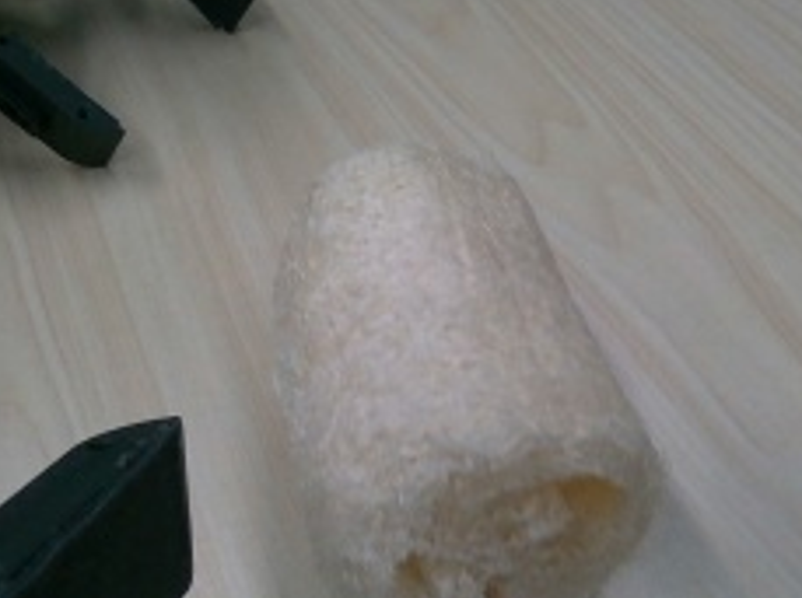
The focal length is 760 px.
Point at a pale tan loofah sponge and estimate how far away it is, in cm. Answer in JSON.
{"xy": [474, 445], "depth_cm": 11.5}
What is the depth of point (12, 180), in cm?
24.7
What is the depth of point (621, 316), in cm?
20.3
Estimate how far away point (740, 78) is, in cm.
25.7
